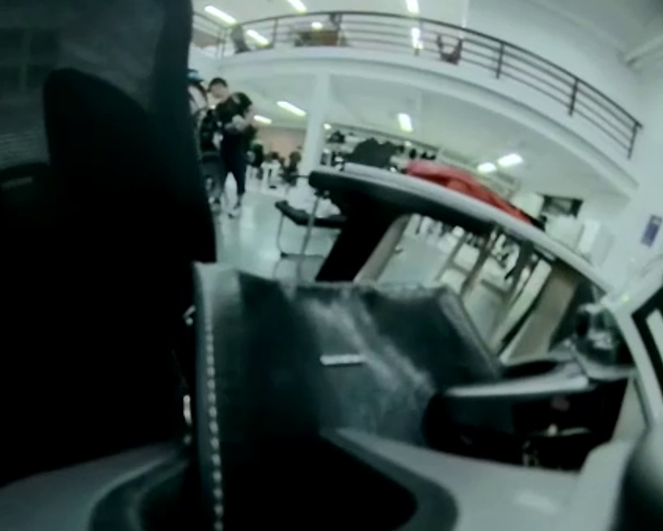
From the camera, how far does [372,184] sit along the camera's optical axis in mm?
300

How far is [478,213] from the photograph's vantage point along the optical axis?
0.30 m

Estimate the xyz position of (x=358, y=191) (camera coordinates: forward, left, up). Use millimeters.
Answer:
(305, -35, 92)

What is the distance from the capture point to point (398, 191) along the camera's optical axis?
0.977ft

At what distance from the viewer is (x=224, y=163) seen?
2.21m

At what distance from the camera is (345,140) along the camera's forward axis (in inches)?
153.44

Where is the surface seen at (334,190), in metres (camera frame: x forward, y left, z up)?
(0.309, -0.006, 0.096)

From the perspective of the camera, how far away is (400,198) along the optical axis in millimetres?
299

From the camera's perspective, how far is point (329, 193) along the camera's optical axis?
1.045ft

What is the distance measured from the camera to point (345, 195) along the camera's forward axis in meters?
0.31

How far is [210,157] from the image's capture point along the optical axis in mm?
2044

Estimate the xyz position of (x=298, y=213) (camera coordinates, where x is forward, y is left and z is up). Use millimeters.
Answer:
(1389, 184, 305)
